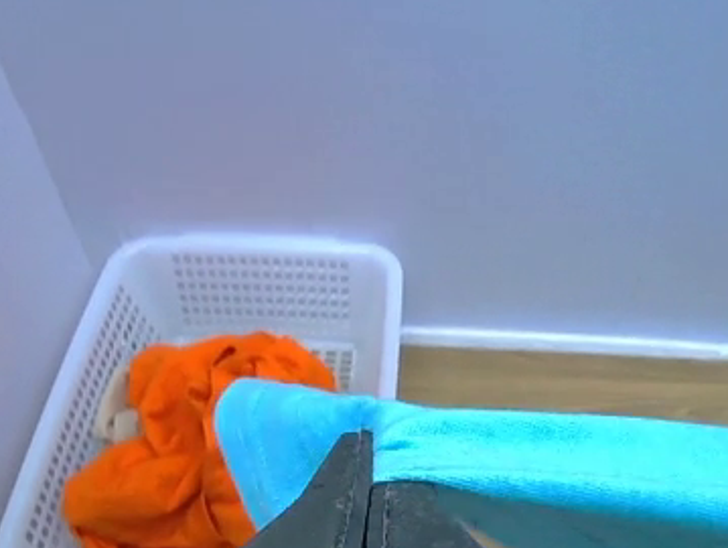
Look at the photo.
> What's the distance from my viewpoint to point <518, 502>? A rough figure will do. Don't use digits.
Twelve centimetres.
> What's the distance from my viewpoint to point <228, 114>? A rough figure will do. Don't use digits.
Sixty-five centimetres.
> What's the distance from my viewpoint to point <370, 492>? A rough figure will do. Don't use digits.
Eleven centimetres.
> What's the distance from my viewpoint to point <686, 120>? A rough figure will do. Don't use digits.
Sixty-one centimetres.
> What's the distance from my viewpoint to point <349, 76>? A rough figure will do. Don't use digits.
Sixty-one centimetres.
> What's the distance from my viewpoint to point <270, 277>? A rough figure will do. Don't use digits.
Seventy-five centimetres.
